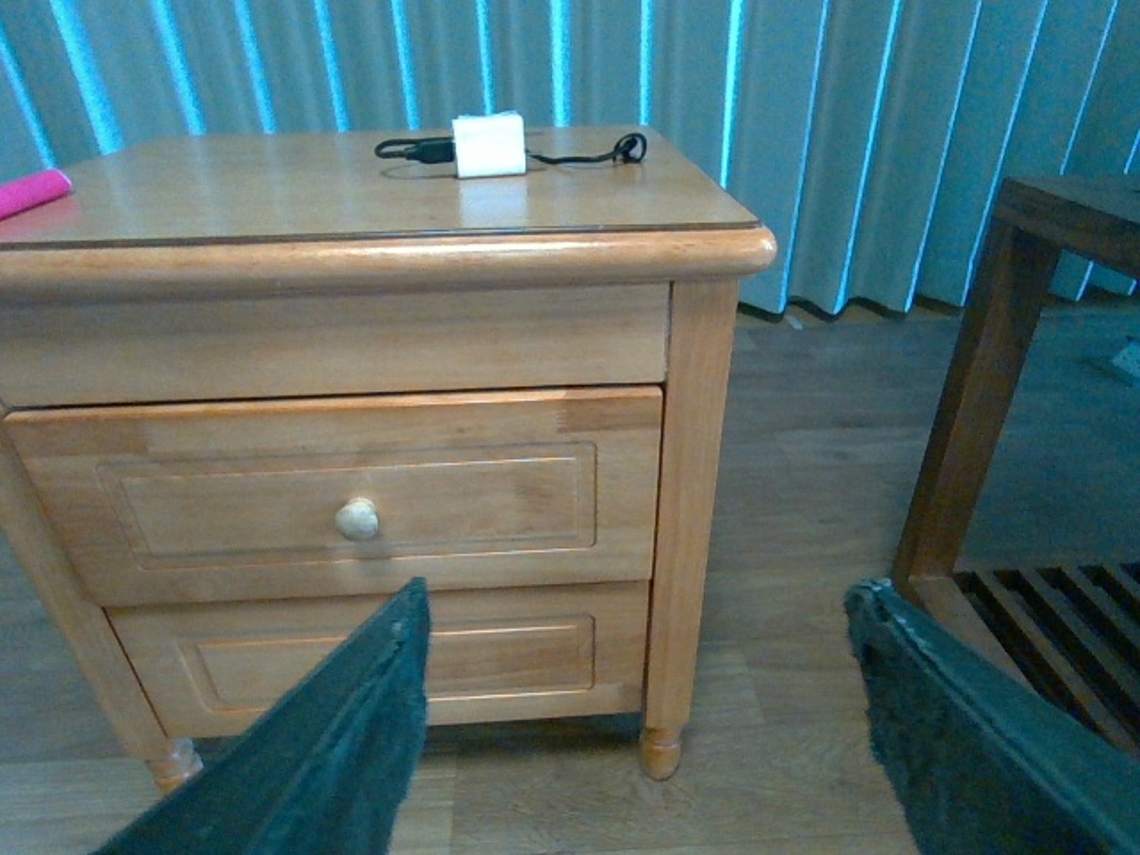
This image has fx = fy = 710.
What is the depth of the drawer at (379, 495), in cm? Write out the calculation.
Physical span ~ 37.3 cm
Edges: (45, 509), (655, 484)
Span in pixels = sqrt((655 - 45)**2 + (509 - 484)**2) = 611 px
Distance = focal length * physical span / span in pixels = 710 * 37.3 / 611 = 43.3 cm
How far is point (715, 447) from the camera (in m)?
0.441
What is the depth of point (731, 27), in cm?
143.7
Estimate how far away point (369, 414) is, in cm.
40.8
